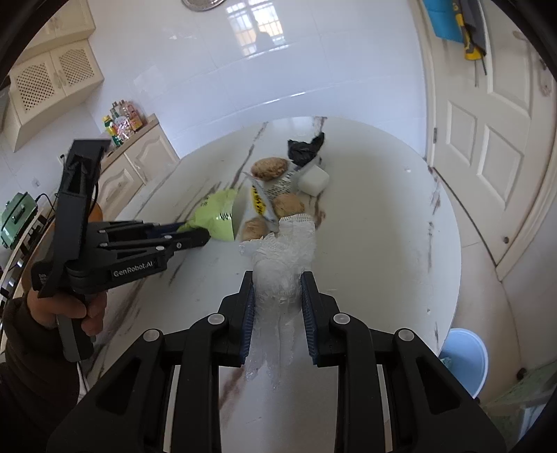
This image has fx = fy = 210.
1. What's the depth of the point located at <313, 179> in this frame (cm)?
19.9
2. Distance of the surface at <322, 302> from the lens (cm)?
8.9
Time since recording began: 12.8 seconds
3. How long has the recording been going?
It has been going for 12.8 seconds.
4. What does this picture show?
A black gripper reaches over a white table with a pile of small items on it, while a hand at the left holds another black device, in a room with cabinets and a white door.
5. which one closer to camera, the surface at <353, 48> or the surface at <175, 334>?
surface at <175, 334>
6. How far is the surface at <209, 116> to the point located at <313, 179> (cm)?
118.3
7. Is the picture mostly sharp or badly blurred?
Mostly sharp
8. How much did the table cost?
I can't tell the table's price from a photo.
